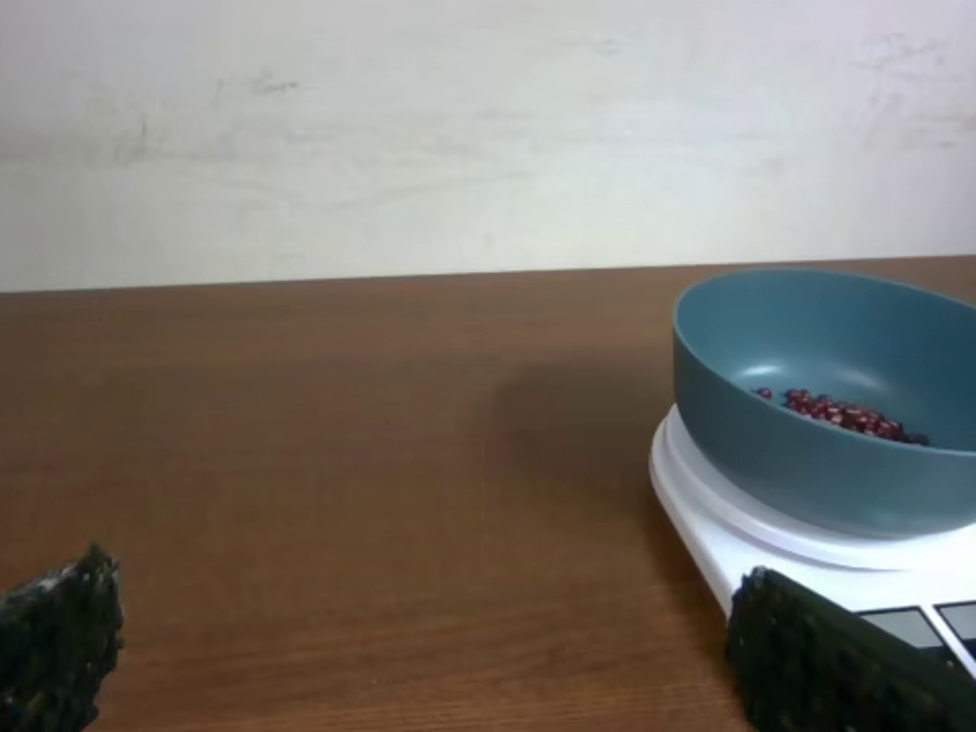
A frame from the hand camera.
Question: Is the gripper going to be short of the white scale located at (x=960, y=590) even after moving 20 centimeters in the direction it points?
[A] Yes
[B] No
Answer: [B] No

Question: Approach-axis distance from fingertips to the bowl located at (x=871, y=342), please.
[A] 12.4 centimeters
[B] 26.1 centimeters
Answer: [B] 26.1 centimeters

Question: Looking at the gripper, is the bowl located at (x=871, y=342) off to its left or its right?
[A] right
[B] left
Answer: [A] right

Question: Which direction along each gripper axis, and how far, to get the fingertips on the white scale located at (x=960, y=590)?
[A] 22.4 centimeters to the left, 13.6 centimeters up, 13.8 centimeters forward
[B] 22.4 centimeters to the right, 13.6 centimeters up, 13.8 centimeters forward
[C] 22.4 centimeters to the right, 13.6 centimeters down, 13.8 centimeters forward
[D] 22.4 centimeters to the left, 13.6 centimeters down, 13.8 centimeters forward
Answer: [C] 22.4 centimeters to the right, 13.6 centimeters down, 13.8 centimeters forward

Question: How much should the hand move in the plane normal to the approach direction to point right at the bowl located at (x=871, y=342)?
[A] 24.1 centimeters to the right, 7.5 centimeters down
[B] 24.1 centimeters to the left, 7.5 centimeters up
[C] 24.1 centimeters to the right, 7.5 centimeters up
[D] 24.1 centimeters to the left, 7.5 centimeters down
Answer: [A] 24.1 centimeters to the right, 7.5 centimeters down

